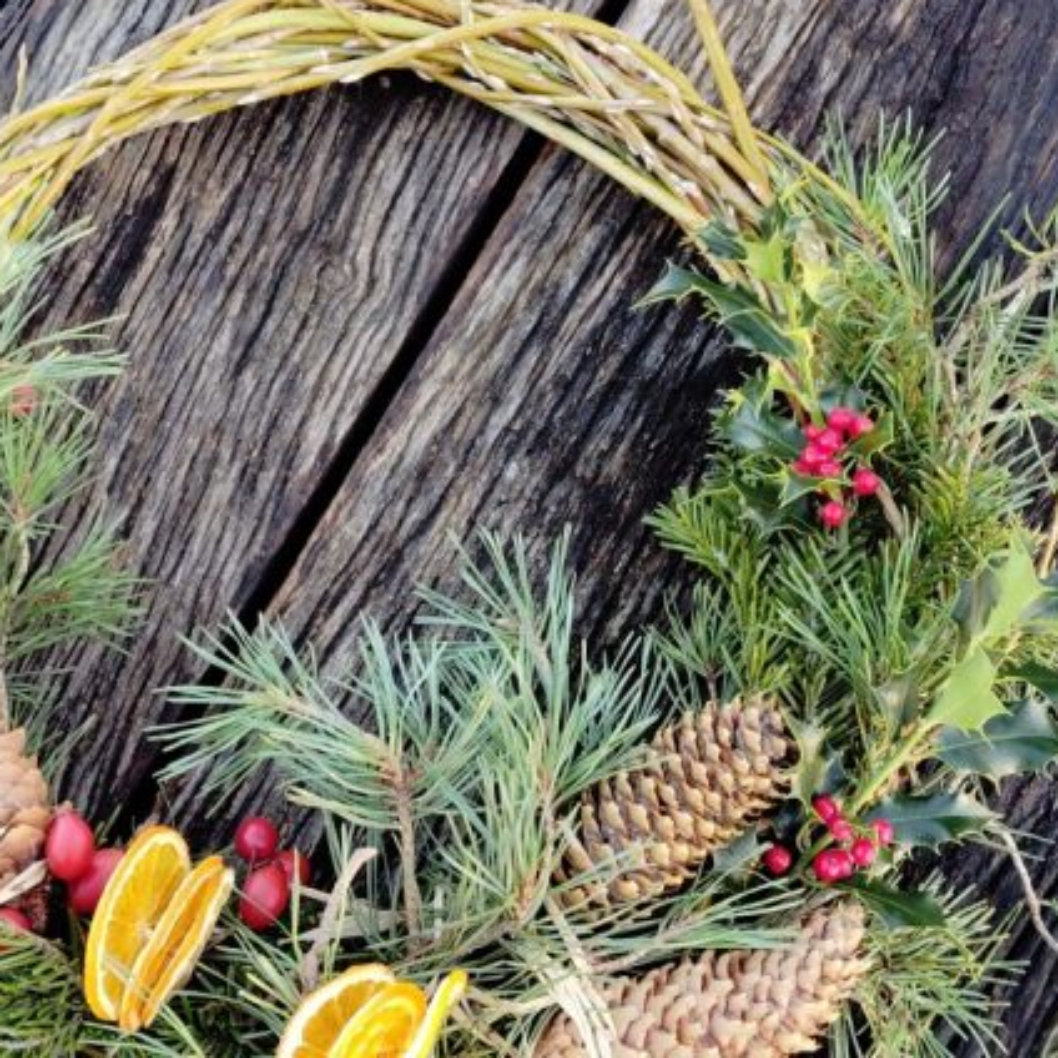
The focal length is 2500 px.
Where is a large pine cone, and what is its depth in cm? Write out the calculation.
Position in the image: (732, 999)
Endpoints: (535, 1054), (869, 961)
Apparent size = √((869 - 535)² + (1054 - 961)²) = 347 px
Physical size ≈ 11.2 cm
Distance = focal length × physical size / apparent size = 2500 × 11.2 / 347 = 80.7 cm
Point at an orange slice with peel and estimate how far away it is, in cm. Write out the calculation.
Position in the image: (131, 914)
Endpoints: (91, 1009), (168, 827)
Apparent size = √((168 - 91)² + (1009 - 827)²) = 198 px
Physical size ≈ 6.3 cm
Distance = focal length × physical size / apparent size = 2500 × 6.3 / 198 = 79.5 cm
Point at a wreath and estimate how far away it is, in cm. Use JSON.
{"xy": [457, 717], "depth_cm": 84.1}
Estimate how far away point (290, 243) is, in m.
0.954
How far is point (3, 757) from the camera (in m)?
0.807
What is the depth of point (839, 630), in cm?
84.9
